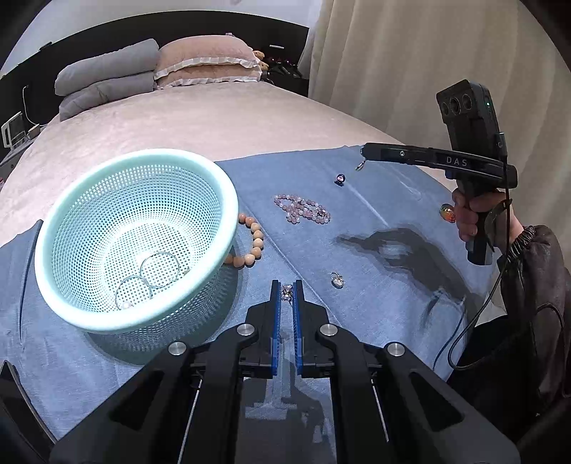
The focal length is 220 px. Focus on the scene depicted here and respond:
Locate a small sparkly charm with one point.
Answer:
(286, 292)

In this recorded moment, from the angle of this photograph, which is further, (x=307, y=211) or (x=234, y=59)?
(x=234, y=59)

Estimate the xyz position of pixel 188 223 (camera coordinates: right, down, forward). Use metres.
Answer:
(-0.112, -0.010, 0.242)

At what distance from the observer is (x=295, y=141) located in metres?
0.490

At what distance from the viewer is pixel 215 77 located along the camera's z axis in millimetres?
1057

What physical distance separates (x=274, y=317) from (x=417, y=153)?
21.0 centimetres

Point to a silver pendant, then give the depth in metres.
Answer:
(337, 279), 0.239 metres

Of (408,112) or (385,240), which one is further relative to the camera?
(408,112)

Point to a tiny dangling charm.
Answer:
[360,166]

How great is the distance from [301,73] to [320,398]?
2027mm

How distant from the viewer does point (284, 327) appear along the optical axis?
0.597 feet

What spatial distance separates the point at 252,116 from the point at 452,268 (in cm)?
63.4

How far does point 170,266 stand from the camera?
206mm

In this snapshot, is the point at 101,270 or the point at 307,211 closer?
the point at 101,270

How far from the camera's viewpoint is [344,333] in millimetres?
78

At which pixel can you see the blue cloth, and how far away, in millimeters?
(374, 200), 375 millimeters

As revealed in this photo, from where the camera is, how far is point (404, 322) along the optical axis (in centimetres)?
20.8

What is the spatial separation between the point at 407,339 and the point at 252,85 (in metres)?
1.329

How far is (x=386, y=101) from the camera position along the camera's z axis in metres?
1.116

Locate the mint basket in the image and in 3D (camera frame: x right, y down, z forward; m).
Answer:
[228,200], at (-0.049, -0.028, 0.192)

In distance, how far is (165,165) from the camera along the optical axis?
0.226 metres

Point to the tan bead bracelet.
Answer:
[258, 243]

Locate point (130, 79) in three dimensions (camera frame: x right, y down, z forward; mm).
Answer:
(-812, -804, 729)
